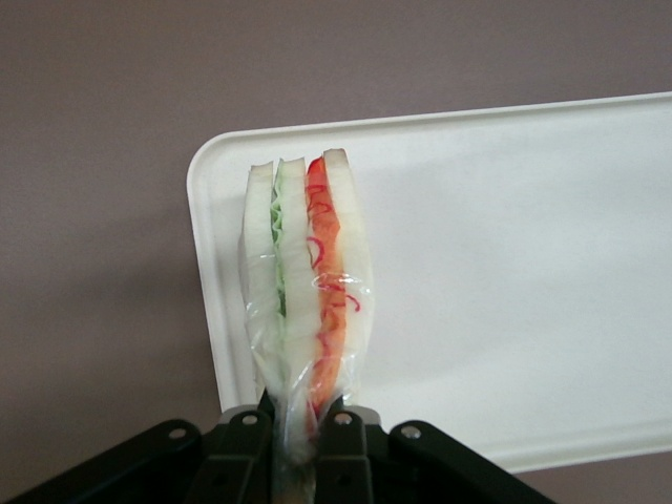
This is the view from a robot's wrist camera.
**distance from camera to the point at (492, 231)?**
Its depth is about 11.6 in.

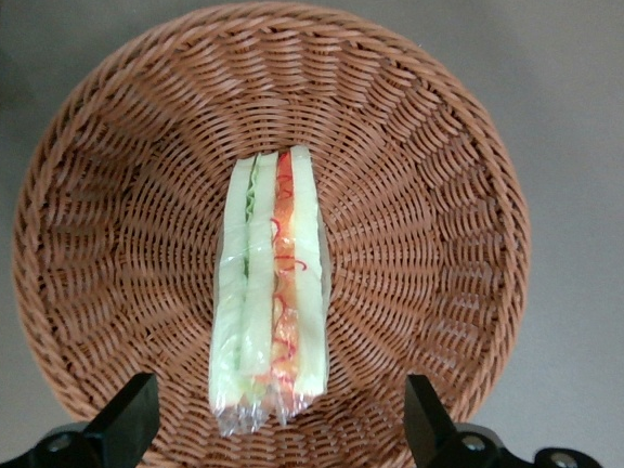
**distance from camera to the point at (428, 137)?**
Its depth is about 10.2 in.

